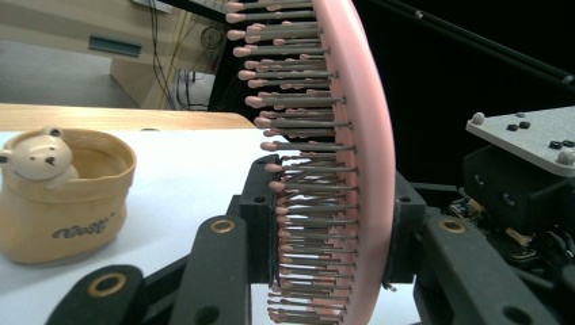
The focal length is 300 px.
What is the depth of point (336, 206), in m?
0.08
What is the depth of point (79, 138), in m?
0.23
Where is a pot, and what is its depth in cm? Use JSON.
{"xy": [65, 197], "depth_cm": 19.1}
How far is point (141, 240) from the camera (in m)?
0.27
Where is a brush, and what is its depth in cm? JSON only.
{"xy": [353, 136], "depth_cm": 7.4}
